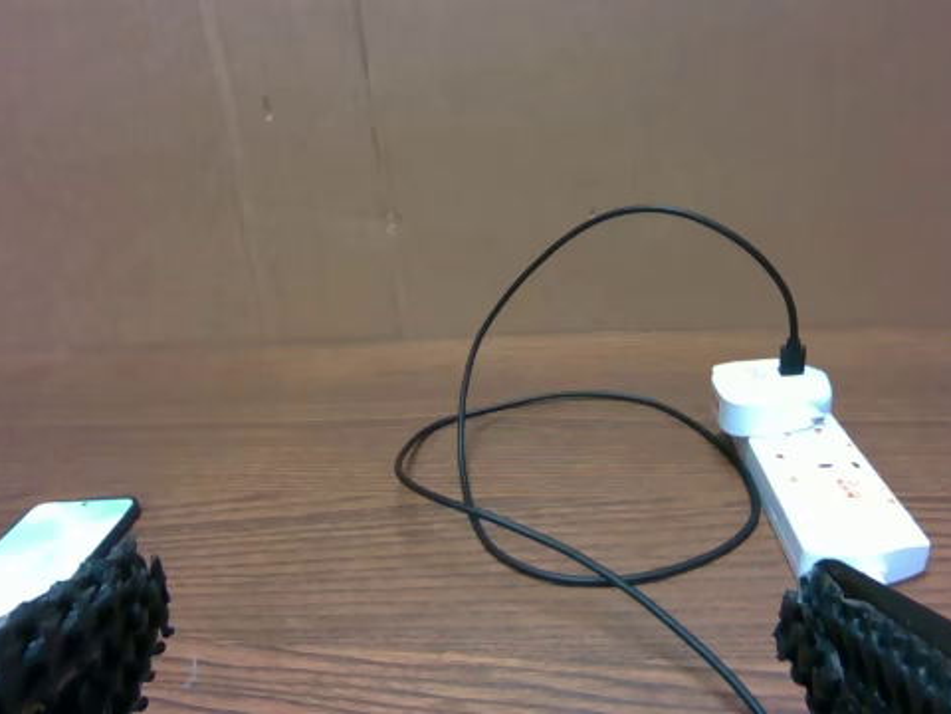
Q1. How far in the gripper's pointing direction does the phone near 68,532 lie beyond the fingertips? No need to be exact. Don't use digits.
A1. Ten inches.

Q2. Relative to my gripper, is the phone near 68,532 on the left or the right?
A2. Left.

